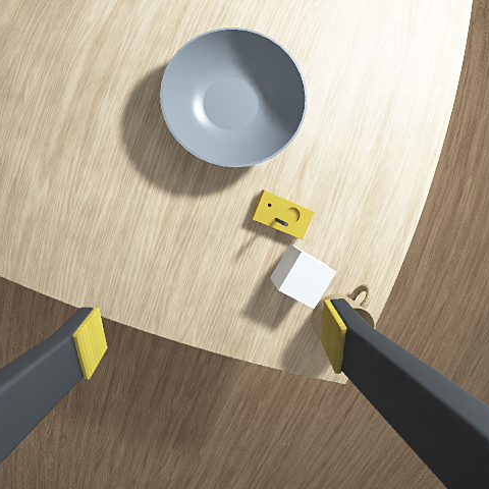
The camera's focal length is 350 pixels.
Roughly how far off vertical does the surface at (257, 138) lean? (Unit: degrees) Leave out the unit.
48
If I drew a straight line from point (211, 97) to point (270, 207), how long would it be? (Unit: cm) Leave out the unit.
16.6
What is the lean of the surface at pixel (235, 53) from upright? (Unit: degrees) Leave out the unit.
41
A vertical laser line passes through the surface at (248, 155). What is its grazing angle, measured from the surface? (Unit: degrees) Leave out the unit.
30
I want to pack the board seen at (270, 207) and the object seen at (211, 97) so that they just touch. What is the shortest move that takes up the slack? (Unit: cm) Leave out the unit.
4.8
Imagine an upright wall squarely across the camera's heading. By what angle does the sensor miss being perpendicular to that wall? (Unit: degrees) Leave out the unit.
13
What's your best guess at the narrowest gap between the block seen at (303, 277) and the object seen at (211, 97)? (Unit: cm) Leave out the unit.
12.0
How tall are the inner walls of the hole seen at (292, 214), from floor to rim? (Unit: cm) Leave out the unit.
0.5
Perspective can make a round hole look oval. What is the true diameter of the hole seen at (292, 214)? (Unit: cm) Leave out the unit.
2.1
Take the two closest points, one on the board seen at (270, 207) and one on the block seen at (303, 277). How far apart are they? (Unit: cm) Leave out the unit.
1.2
